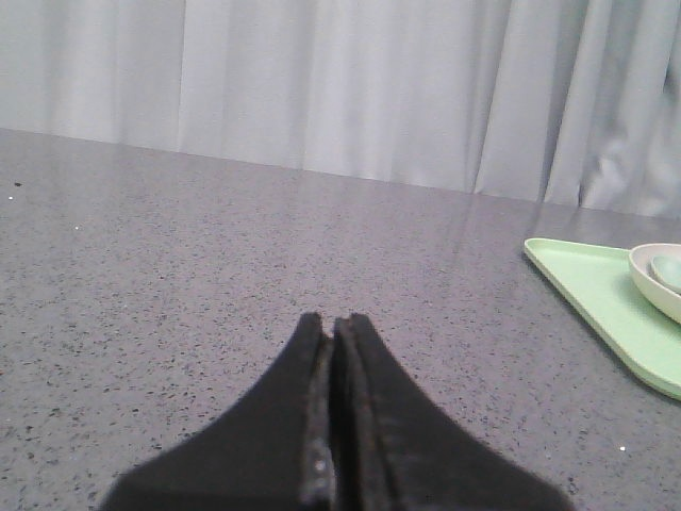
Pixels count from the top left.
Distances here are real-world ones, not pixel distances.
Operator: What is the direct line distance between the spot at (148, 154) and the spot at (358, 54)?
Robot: About 13 in.
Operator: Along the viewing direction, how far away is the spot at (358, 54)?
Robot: About 28 in.
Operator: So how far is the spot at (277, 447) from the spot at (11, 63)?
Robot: About 33 in.
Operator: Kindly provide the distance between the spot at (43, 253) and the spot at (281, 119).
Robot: About 17 in.
